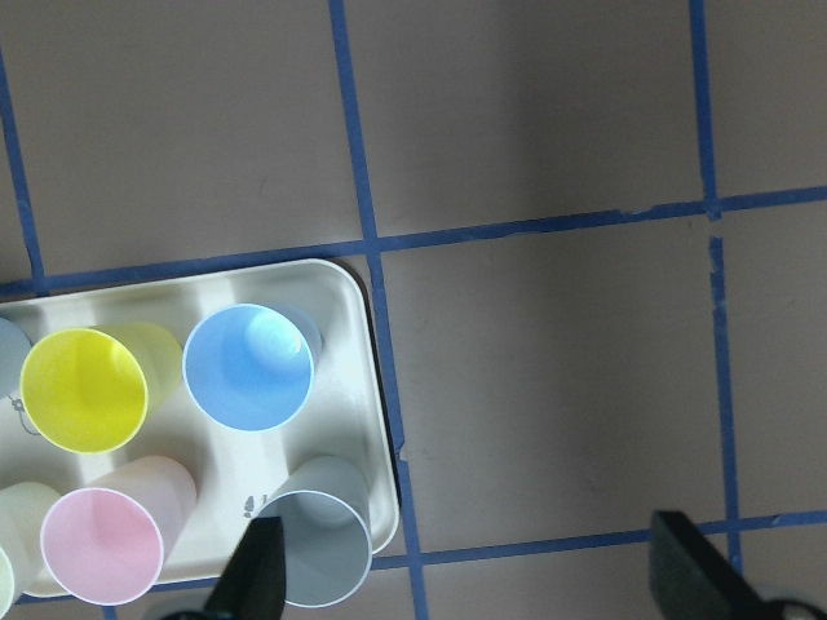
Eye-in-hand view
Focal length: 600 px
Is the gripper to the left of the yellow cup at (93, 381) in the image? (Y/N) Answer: N
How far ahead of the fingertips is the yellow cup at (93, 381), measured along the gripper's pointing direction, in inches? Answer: 9.4
